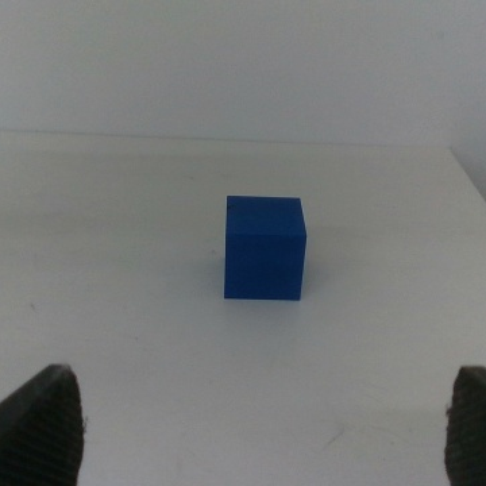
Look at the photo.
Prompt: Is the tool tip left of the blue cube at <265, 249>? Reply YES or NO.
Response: YES

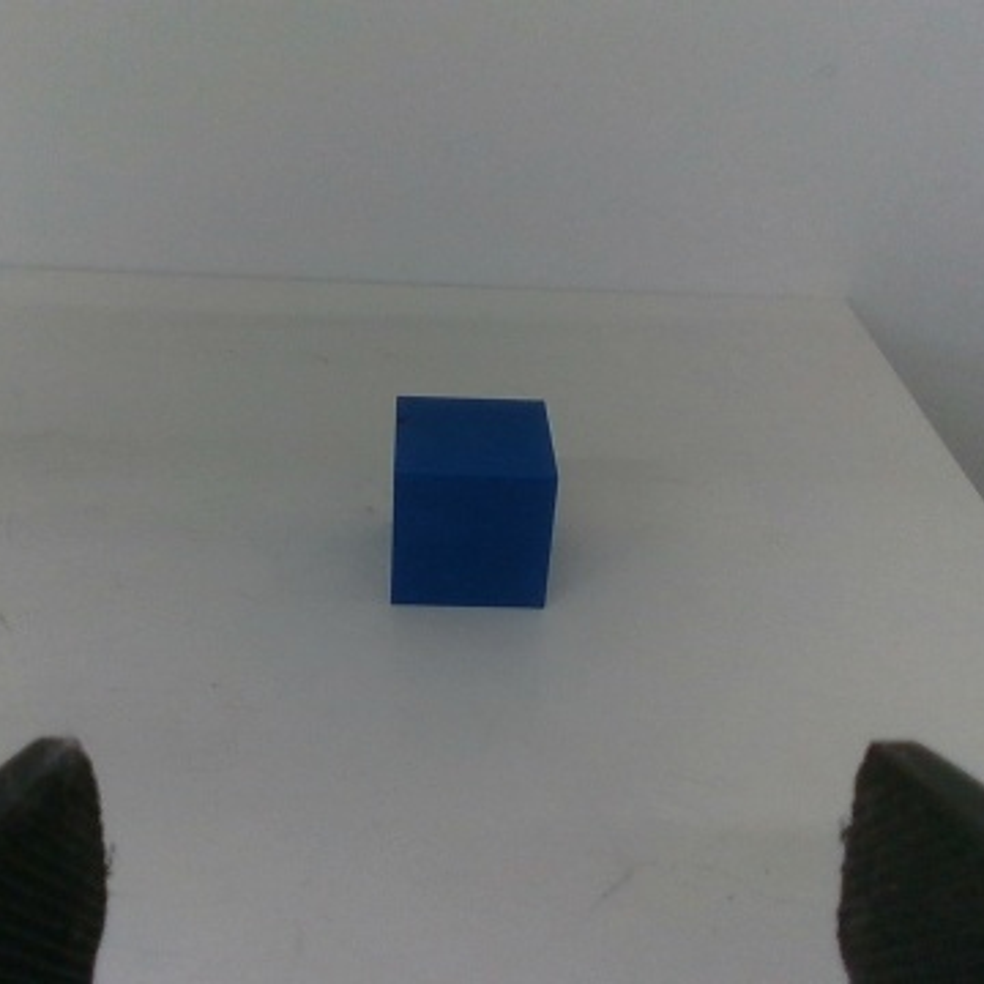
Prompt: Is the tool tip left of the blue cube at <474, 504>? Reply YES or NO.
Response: YES

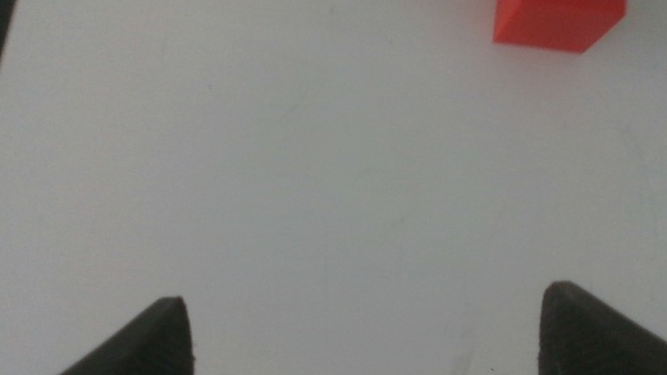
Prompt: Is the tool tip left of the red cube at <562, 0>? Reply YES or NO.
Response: YES

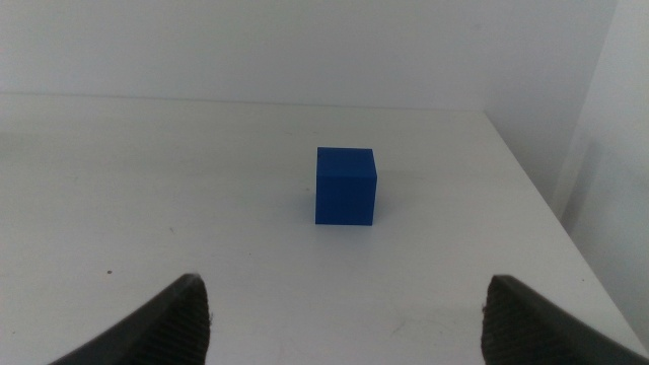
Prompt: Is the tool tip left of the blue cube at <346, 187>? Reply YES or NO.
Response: YES

